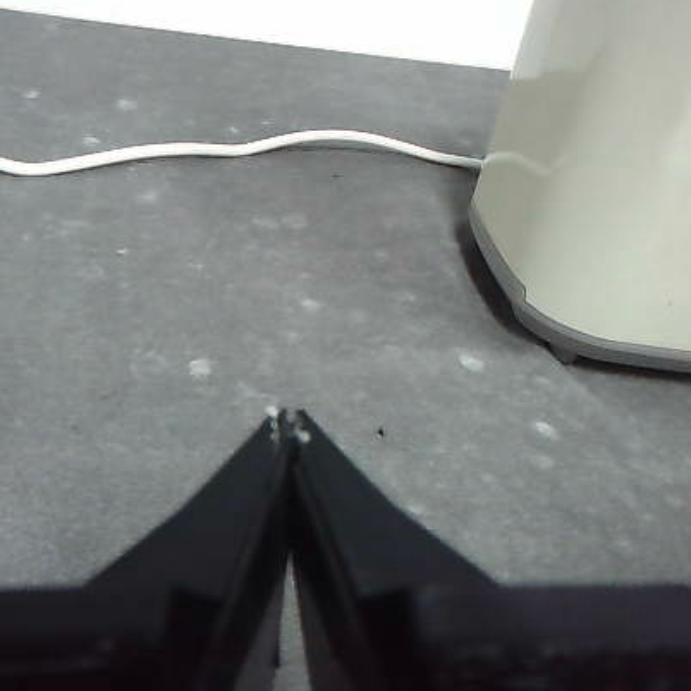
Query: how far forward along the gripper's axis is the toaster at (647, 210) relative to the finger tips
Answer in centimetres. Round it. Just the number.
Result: 19
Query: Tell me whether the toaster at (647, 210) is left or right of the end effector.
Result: right
